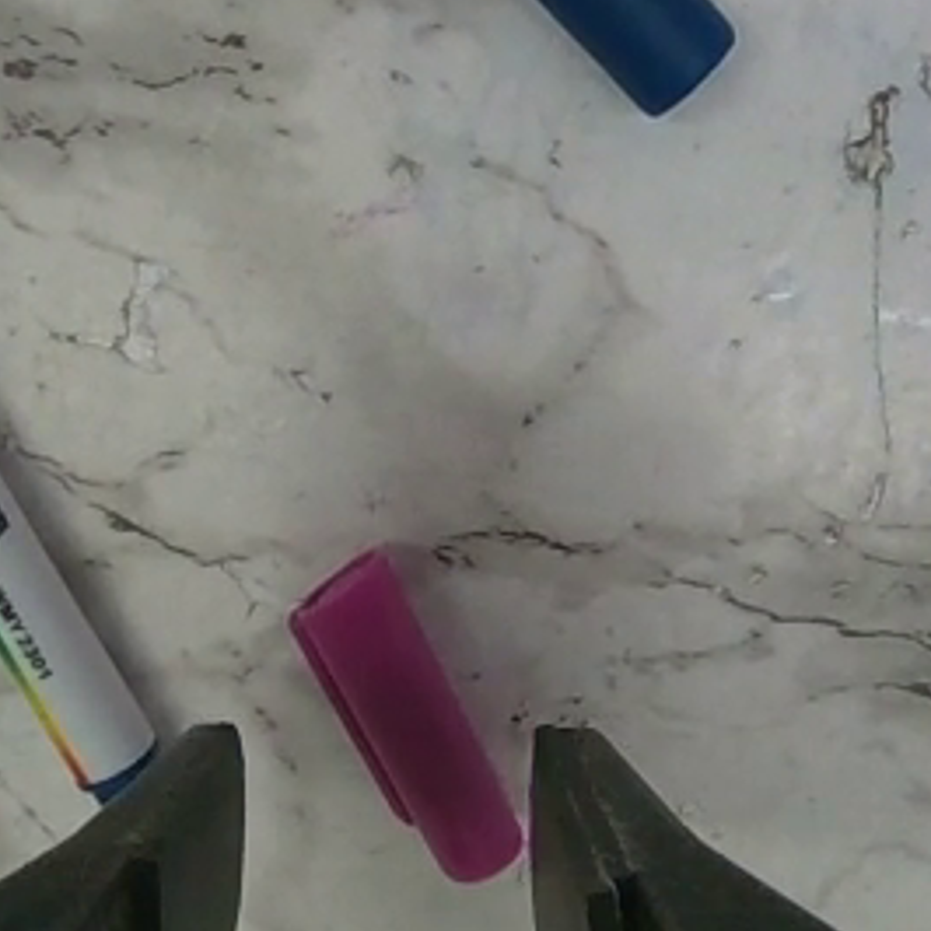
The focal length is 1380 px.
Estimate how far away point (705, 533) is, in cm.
15.3
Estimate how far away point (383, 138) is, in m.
0.137
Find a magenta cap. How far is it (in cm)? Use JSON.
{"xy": [414, 719], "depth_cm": 15.8}
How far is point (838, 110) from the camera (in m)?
0.133
